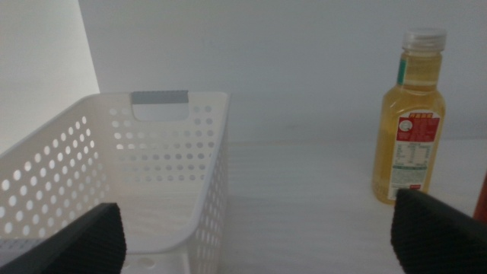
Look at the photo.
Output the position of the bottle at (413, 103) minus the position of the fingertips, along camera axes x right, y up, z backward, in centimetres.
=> [17.8, 6.7, -25.2]
